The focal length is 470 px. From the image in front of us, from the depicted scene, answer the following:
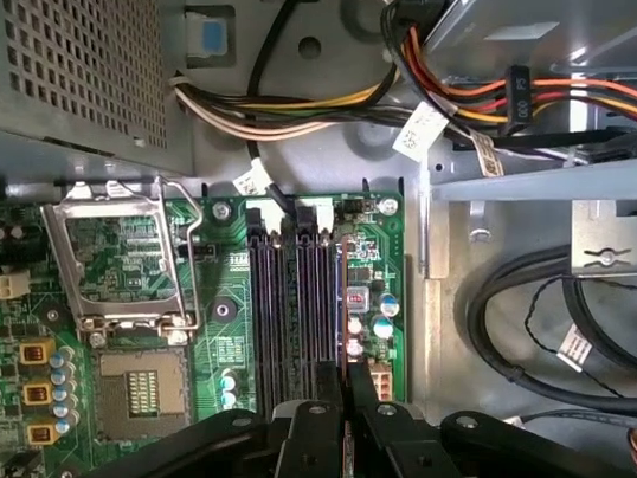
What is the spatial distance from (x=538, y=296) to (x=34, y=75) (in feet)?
0.702

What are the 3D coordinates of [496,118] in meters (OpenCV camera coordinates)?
(0.067, -0.045, 0.179)

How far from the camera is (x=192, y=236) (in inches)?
7.95

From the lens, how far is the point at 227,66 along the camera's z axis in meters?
0.207

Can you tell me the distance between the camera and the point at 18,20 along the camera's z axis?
0.259 feet

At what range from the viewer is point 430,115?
17.5 cm

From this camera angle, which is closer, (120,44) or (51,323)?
(120,44)

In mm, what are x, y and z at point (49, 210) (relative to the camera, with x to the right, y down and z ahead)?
(-103, -11, 176)

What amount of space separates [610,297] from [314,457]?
19.5 centimetres

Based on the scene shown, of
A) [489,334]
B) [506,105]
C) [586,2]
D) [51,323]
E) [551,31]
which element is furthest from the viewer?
[489,334]

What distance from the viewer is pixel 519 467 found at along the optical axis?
9.5 centimetres

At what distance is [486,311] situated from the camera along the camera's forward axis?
22.5cm

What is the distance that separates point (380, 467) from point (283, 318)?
4.24 inches

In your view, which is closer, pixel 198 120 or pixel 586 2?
pixel 586 2

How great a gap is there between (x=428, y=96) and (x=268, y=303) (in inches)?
4.11

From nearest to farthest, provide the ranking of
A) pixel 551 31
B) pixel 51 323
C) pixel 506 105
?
pixel 551 31, pixel 506 105, pixel 51 323

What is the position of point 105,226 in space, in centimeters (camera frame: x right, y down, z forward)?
(-9.2, -0.5, 20.1)

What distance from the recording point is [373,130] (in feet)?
0.699

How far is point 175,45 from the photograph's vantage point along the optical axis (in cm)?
18.8

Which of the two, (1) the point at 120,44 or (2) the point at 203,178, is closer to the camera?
(1) the point at 120,44

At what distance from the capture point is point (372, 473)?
10.6cm

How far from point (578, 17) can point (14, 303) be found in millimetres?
237

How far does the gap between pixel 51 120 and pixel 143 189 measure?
3.39 inches
